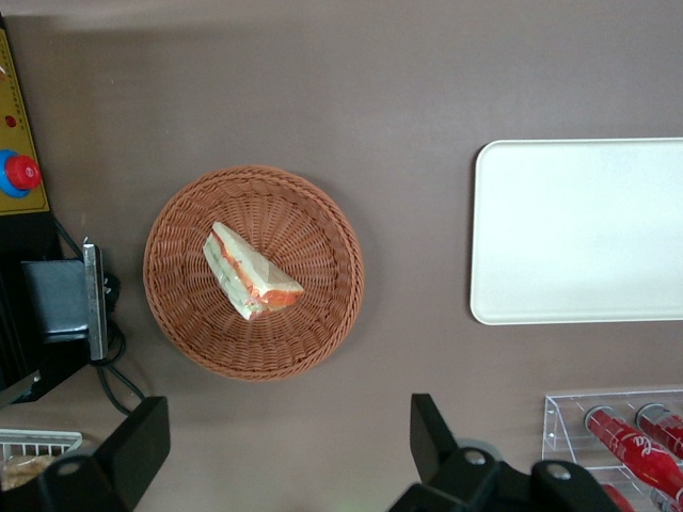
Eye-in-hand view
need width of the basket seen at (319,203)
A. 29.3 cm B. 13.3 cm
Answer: A.
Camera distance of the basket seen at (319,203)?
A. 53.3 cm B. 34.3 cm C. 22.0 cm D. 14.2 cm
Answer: A.
